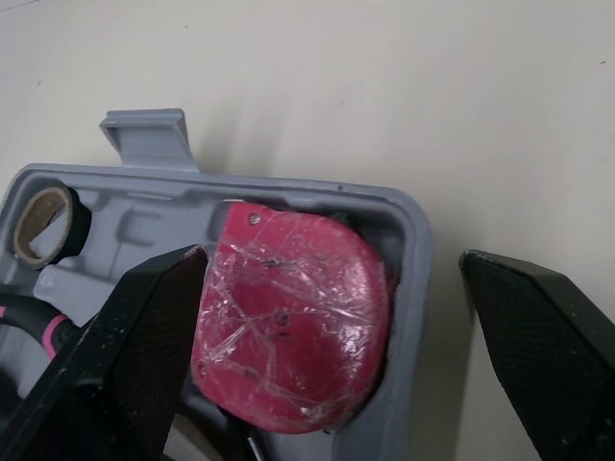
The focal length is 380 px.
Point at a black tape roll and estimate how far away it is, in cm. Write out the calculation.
Pixel: (56, 197)
Endpoints: (33, 268), (72, 189)
Apparent span = √((72 − 33)² + (268 − 189)²) = 88 px
Real span ≈ 3.7 cm
Distance from the camera = focal length × real span / apparent span = 380 × 3.7 / 88 = 16.0 cm
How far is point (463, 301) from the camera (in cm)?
9.9
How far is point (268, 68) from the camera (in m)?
0.152
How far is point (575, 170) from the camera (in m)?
0.096
